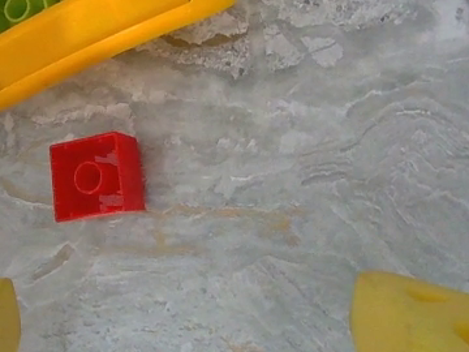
[request] Give me the side offset to the orange-yellow container @ 87,20, measured from the fingertips. Give it in mm.
[reply] left 36mm
[request] how far till the fingertips are even with the orange-yellow container @ 87,20
Give it in mm.
[reply] 123mm
[request] Using the camera on the wrist, should the hand be nudged up or down to point right at the orange-yellow container @ 87,20?
[reply] up
